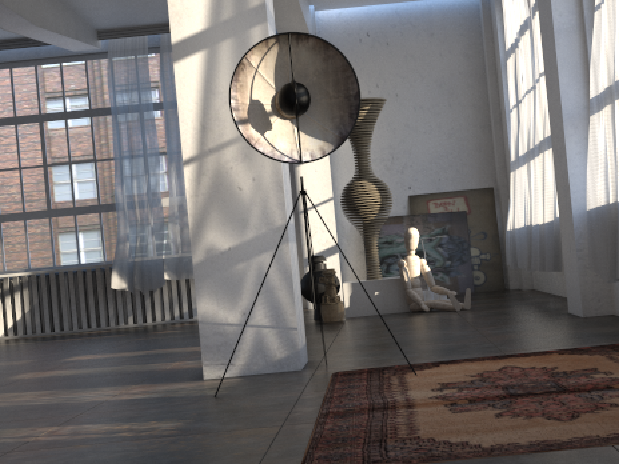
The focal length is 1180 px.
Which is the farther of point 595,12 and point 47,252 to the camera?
point 47,252

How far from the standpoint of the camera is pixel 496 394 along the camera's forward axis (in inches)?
195

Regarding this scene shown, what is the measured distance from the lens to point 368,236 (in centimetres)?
1276

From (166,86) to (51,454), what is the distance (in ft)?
38.1

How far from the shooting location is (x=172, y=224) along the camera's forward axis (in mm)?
15515

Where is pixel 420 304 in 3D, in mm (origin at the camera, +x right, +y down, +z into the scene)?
(1142, 744, 12040)

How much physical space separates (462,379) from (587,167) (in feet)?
10.8

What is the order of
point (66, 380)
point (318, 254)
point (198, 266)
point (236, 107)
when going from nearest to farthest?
point (236, 107)
point (198, 266)
point (66, 380)
point (318, 254)

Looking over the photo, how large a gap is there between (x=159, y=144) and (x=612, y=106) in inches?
363

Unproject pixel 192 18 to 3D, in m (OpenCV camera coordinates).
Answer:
(-0.70, -1.28, 7.12)

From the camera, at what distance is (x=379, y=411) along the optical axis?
15.7 feet

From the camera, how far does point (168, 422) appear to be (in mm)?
5222

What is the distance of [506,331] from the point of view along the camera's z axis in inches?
331

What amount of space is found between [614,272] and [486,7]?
8350 millimetres

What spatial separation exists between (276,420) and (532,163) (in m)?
7.78

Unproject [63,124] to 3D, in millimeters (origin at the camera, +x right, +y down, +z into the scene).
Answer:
(-3329, -1455, 16207)

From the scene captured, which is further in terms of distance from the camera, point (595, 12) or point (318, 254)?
point (318, 254)

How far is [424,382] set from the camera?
567 cm

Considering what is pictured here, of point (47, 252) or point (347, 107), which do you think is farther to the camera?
point (47, 252)

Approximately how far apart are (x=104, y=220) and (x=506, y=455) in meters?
13.1

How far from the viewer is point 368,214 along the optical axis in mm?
12709

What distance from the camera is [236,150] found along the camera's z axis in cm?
709

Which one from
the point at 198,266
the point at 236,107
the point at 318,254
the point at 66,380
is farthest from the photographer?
the point at 318,254
